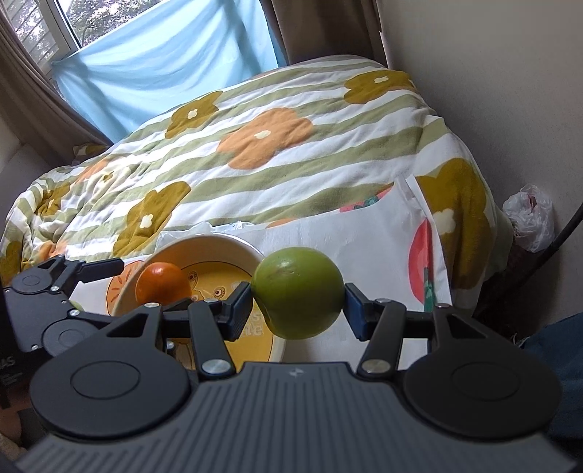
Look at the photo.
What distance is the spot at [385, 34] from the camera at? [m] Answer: I'd estimate 0.972 metres.
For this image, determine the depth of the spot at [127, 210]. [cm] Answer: Looks like 77.3 centimetres.
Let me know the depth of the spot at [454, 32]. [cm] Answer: About 53.2 centimetres.
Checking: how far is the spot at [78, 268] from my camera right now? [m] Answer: Close to 0.185 metres.
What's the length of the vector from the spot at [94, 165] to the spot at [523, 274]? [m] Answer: They're about 1.653 metres apart.
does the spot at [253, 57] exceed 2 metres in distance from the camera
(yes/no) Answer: no
